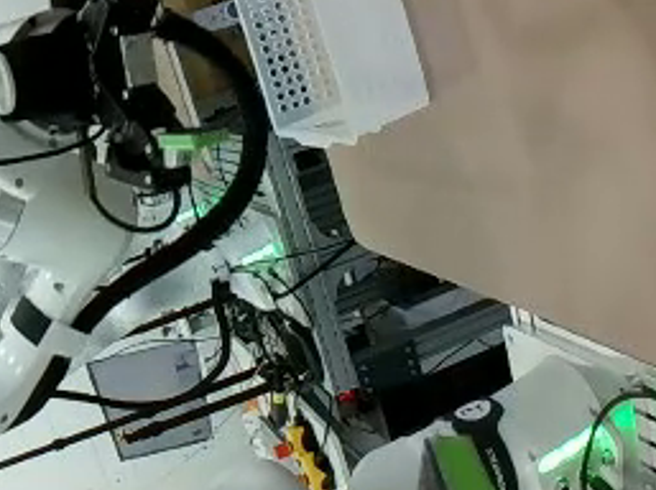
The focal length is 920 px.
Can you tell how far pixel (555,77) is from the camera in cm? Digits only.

55.4

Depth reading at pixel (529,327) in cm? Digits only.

98.3

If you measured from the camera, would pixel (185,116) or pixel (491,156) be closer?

pixel (491,156)

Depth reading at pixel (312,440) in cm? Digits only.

203.9

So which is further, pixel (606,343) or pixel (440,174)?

pixel (440,174)

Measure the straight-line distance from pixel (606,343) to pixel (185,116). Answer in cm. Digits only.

125.8

